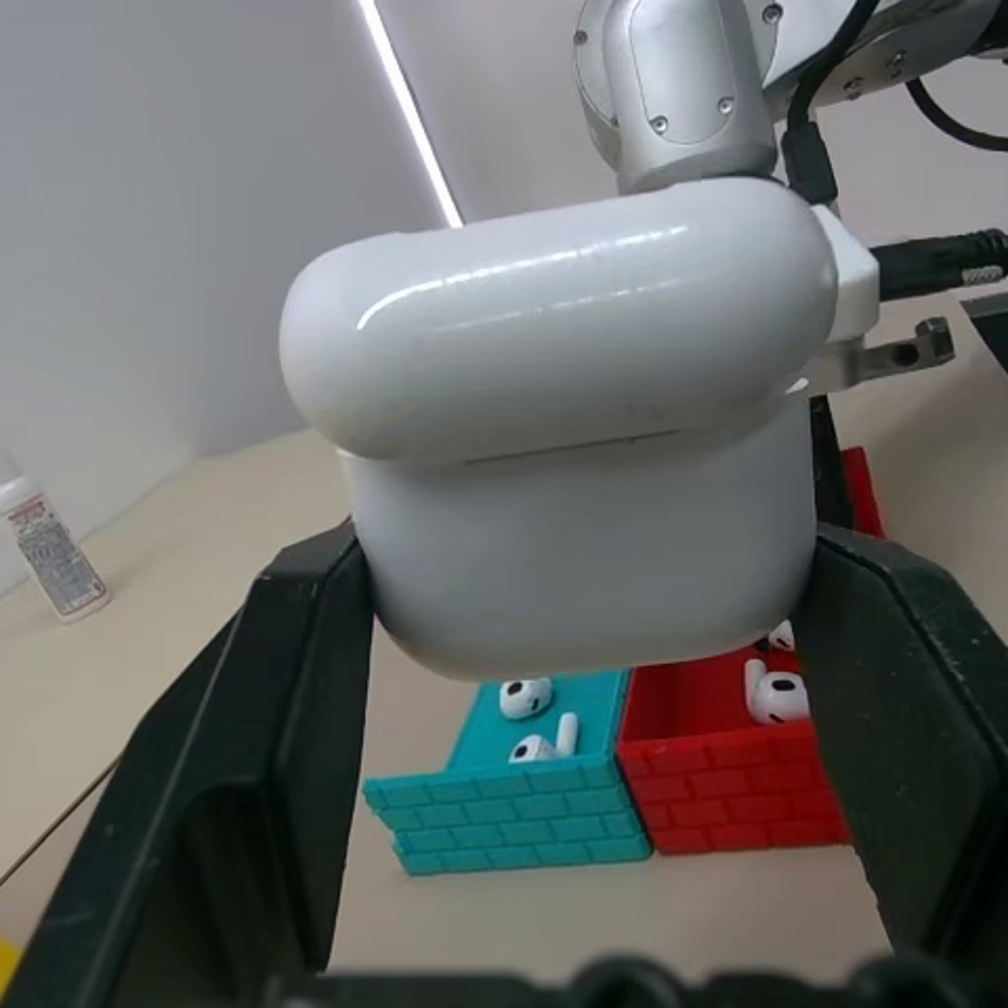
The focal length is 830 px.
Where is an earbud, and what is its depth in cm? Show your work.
Position in the image: (526, 698)
Endpoints: (500, 699), (553, 699)
Apparent span = 553 − 500 = 53 px
True span ≈ 1.7 cm
Distance = focal length × true span ÷ apparent span = 830 × 1.7 ÷ 53 = 26.6 cm
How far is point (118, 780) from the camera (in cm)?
6.3
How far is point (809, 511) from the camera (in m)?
0.09
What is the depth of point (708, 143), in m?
0.23
